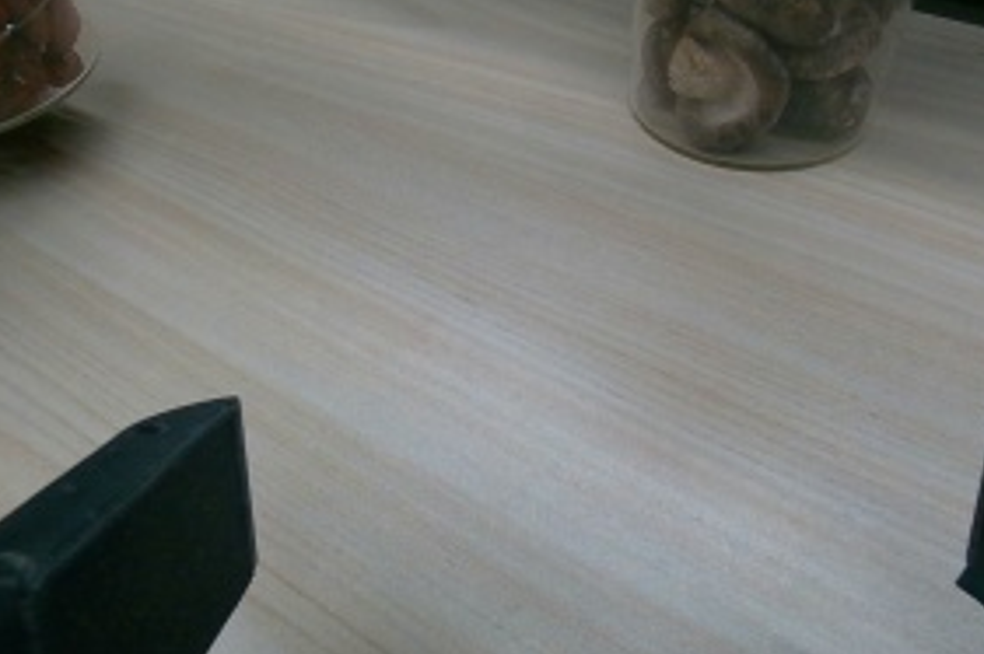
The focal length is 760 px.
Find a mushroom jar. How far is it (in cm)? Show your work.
Location: (765, 29)
Edge pixels: (635, 61), (887, 61)
Size in pixels = 887 - 635 = 252 px
Real size ≈ 5.9 cm
Depth = focal length · real size / size in pixels = 760 · 5.9 / 252 = 17.8 cm
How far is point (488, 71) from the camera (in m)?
0.220
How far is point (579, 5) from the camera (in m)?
0.244
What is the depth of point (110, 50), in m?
0.235
